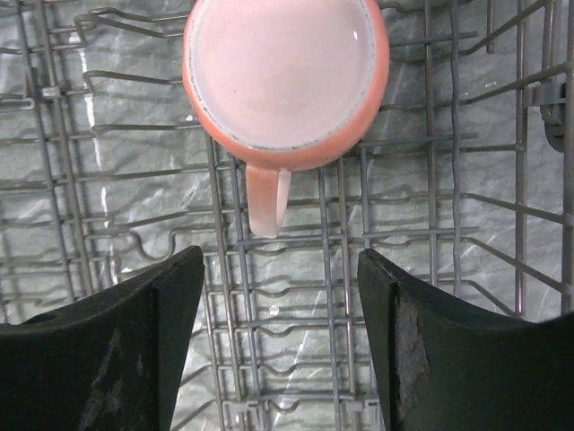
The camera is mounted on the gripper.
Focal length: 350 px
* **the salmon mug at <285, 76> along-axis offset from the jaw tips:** 1.5 inches.
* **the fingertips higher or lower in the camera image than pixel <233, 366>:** Higher.
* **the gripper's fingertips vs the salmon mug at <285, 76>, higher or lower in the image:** Lower.
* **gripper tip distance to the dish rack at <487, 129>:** 6.4 inches.
